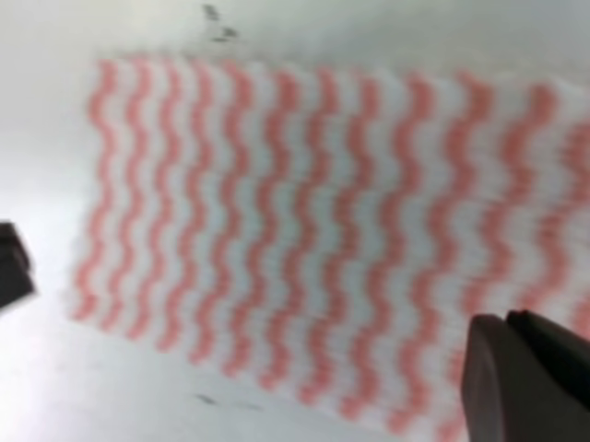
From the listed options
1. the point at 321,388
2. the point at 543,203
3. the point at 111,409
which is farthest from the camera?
the point at 111,409

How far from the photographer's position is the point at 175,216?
0.660ft

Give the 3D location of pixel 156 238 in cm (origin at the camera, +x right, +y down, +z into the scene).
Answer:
(-4.7, 0.0, 20.6)

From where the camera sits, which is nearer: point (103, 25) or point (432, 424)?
point (432, 424)

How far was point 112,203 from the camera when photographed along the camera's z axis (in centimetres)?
21.6

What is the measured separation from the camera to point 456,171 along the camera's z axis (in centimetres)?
15.7

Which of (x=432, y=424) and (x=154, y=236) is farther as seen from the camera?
(x=154, y=236)

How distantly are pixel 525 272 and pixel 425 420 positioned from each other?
55 millimetres

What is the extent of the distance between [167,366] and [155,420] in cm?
2.4

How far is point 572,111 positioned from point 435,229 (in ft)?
0.150

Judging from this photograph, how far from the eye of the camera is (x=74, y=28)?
219 millimetres

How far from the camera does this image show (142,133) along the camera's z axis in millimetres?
206

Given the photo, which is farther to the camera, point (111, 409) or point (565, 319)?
point (111, 409)

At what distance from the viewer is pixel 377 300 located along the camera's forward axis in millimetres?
169

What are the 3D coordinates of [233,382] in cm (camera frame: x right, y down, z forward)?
(-1.8, 5.2, 20.0)

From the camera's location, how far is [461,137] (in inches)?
6.16

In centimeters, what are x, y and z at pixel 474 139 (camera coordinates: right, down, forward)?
(5.2, -2.7, 15.5)

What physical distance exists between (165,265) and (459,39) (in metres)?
0.122

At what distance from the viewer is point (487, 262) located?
0.154 meters

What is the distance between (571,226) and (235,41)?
0.388 feet

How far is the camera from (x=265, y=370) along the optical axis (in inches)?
7.57

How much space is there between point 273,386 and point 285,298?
3.3cm

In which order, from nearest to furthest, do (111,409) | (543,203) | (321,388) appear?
(543,203) → (321,388) → (111,409)
